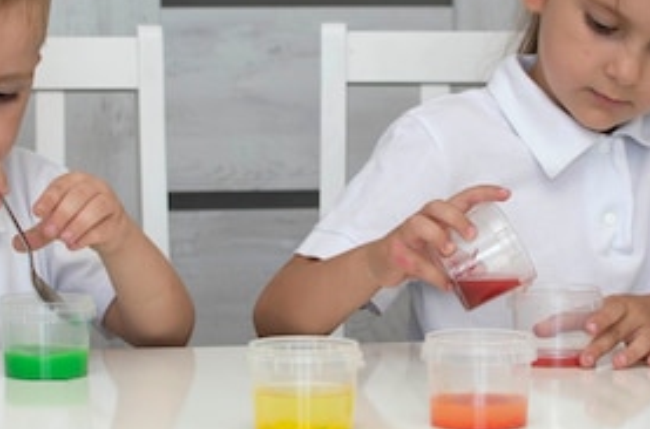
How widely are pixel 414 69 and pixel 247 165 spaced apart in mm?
805

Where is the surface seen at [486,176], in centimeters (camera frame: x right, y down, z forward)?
(17, -4, 170)

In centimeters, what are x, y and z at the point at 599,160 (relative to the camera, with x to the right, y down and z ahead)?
(30, -6, 171)

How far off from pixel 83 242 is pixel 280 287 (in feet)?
1.04

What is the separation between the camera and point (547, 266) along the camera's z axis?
1.67m

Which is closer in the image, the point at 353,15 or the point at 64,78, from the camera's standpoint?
the point at 64,78

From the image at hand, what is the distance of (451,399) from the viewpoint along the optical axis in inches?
40.0

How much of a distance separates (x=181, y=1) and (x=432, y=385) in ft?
5.29

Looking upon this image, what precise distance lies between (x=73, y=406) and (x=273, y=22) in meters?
1.55

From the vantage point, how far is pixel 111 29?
252 cm

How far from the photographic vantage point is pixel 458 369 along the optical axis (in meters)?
1.01

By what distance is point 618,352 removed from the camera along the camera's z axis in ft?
4.28

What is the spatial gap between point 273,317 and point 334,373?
63 cm

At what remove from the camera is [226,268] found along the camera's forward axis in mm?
2573

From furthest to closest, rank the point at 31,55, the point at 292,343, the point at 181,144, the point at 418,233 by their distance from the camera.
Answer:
the point at 181,144 > the point at 31,55 > the point at 418,233 > the point at 292,343

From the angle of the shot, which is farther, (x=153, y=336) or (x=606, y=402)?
(x=153, y=336)

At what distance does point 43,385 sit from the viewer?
46.7 inches

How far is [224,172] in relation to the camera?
2567 millimetres

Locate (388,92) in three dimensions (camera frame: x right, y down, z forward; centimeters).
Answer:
(11, -20, 261)

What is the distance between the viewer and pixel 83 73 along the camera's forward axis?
1741mm

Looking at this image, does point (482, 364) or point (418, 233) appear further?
point (418, 233)

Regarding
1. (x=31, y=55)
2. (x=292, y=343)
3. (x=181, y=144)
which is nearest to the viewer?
(x=292, y=343)

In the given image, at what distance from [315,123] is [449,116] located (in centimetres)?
89
